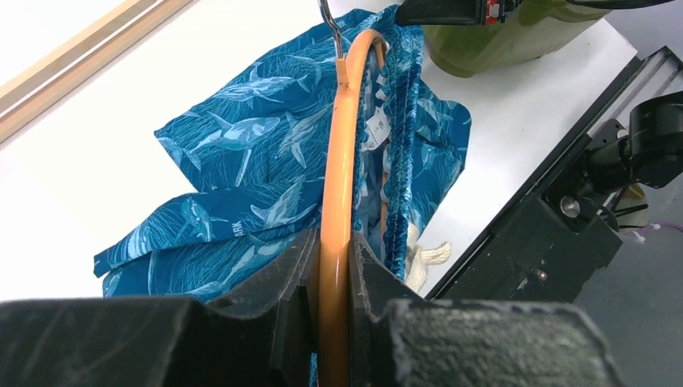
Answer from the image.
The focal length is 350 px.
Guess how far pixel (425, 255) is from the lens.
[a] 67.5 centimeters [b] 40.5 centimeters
b
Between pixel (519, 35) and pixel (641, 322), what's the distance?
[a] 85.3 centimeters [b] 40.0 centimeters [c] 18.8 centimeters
b
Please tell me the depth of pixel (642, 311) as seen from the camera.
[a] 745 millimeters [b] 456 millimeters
b
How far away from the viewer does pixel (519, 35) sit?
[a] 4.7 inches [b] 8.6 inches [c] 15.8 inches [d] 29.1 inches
c
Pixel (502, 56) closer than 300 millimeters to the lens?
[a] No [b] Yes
a
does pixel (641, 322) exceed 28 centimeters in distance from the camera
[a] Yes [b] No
a
